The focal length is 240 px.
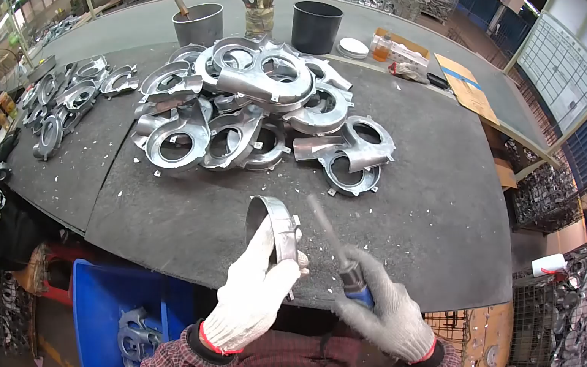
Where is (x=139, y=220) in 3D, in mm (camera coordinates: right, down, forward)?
(-348, 81, 441)

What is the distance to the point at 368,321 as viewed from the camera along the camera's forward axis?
22.5cm

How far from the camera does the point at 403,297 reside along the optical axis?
23.2 centimetres

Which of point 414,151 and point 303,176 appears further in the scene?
point 414,151

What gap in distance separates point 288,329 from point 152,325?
0.638m

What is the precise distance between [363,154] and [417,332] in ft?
1.221

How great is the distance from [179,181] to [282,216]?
1.088 feet

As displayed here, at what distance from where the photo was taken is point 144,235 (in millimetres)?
425

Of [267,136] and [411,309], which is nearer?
[411,309]

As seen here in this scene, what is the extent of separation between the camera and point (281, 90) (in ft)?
1.449

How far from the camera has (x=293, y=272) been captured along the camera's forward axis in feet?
0.825

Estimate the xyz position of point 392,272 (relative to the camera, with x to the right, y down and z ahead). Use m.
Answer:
(0.216, 0.191, 0.450)

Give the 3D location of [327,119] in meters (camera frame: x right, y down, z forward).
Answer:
(0.072, -0.137, 0.489)

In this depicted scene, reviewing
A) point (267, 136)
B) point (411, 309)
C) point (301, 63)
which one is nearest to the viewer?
point (411, 309)

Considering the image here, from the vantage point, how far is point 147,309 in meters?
0.704

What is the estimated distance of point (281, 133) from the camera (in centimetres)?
55.0

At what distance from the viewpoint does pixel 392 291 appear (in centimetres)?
23.3

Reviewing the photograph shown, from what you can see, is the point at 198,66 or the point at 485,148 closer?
the point at 198,66

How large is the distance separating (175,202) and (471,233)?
2.513 feet

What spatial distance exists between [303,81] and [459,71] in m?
1.063

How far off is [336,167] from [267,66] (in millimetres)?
303

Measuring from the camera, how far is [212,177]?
51.0cm

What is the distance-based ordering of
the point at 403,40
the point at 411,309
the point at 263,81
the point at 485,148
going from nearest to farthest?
the point at 411,309 < the point at 263,81 < the point at 485,148 < the point at 403,40
